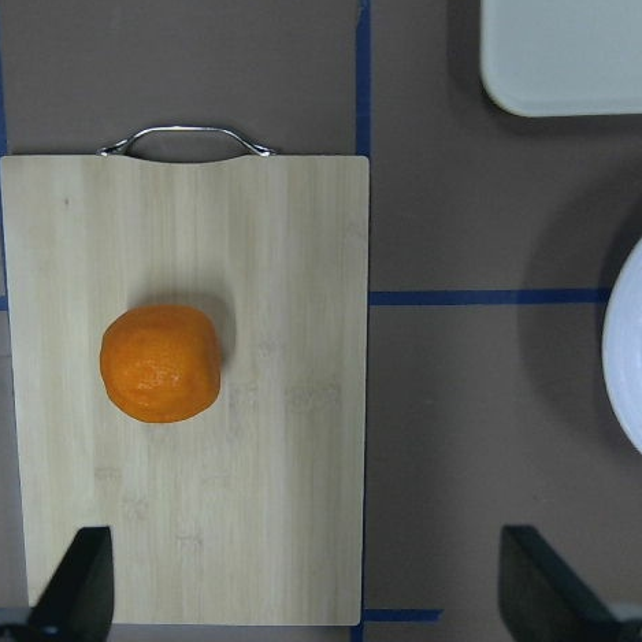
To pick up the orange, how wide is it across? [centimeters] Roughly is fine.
7

